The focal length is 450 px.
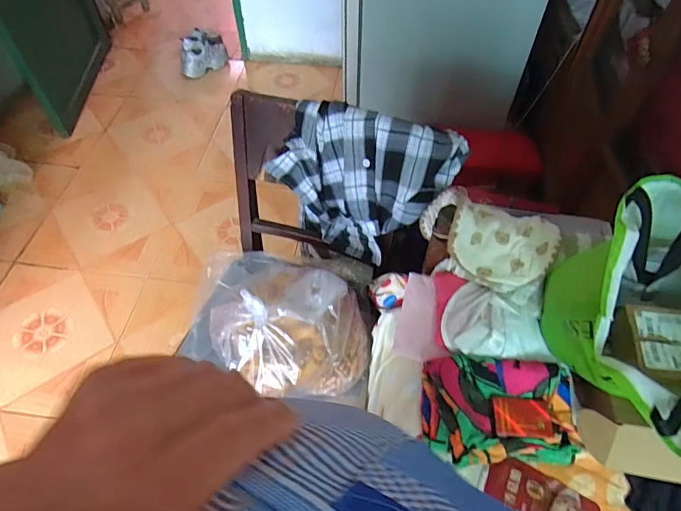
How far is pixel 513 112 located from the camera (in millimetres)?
1761

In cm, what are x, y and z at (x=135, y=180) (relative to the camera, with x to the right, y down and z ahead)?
(-80.0, -29.3, 175.2)

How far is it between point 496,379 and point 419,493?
0.568 meters

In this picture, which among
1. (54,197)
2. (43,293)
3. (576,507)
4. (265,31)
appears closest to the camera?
(576,507)

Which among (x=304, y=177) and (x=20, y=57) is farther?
(x=20, y=57)

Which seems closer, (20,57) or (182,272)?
(182,272)

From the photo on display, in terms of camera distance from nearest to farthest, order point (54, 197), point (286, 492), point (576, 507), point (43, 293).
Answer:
point (286, 492) → point (576, 507) → point (43, 293) → point (54, 197)

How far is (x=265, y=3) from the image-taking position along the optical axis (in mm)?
2078

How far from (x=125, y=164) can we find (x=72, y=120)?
1.159 feet

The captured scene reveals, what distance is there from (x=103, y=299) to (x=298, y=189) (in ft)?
3.128

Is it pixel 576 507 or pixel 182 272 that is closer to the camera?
pixel 576 507

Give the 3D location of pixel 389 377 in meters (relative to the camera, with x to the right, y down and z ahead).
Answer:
(0.088, 0.221, 0.805)

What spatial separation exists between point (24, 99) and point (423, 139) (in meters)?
1.882

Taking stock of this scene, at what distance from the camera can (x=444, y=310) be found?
0.740 meters

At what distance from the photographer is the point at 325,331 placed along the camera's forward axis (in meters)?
0.787

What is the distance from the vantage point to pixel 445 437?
2.163 ft

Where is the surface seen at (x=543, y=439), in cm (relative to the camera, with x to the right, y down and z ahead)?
(30.8, 28.0, 67.6)

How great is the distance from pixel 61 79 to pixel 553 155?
6.612 ft

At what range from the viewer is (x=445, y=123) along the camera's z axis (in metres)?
1.717

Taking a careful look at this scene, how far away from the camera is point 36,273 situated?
1492 millimetres

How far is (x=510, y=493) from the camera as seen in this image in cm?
66.1

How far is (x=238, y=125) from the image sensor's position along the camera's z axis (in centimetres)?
85.8

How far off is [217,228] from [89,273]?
444mm
